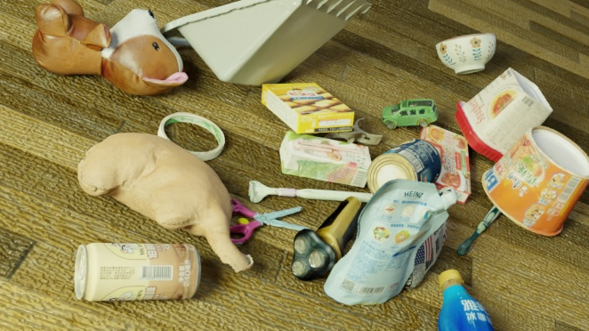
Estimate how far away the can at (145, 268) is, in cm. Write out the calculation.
Edges: (73, 272), (200, 271)
True span parallel to the image plane ≈ 13.1 cm
Span in the image = √((200 - 73)² + (272 - 271)²) = 127 px
Focal length ≈ 820 px
Distance = focal length · true span / span in the image = 820 · 13.1 / 127 = 84.6 cm
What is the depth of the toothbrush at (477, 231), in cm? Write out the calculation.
Edges: (498, 208), (458, 255)
True span parallel to the image plane ≈ 9.0 cm
Span in the image = √((498 - 458)² + (255 - 208)²) = 62 px
Distance = focal length · true span / span in the image = 820 · 9.0 / 62 = 119.0 cm
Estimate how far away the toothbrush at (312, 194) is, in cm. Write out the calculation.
Edges: (248, 194), (371, 194)
True span parallel to the image plane ≈ 16.4 cm
Span in the image = 371 - 248 = 123 px
Distance = focal length · true span / span in the image = 820 · 16.4 / 123 = 109.3 cm
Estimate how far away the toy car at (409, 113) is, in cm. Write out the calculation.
Edges: (381, 115), (437, 111)
True span parallel to the image plane ≈ 8.9 cm
Span in the image = √((437 - 381)² + (115 - 111)²) = 56 px
Distance = focal length · true span / span in the image = 820 · 8.9 / 56 = 130.3 cm
